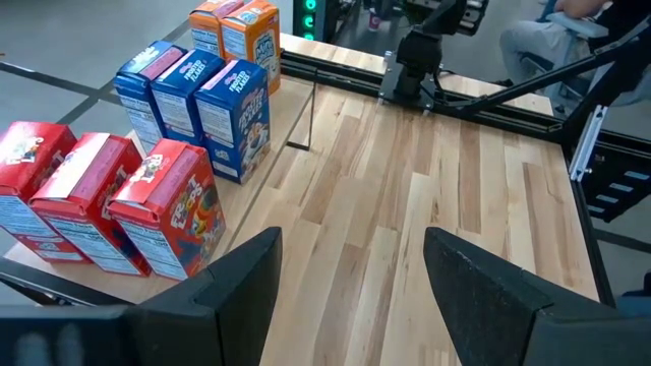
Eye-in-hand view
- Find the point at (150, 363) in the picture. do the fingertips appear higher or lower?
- Higher.
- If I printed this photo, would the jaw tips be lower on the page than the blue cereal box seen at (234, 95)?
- Yes.
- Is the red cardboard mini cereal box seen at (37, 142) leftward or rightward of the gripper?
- Left.
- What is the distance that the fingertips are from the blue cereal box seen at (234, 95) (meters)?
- Approximately 0.250 m.
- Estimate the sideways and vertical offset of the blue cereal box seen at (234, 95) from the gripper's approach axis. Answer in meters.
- Left 0.100 m, up 0.030 m.
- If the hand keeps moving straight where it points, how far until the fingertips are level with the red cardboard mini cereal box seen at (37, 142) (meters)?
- Approximately 0.152 m.
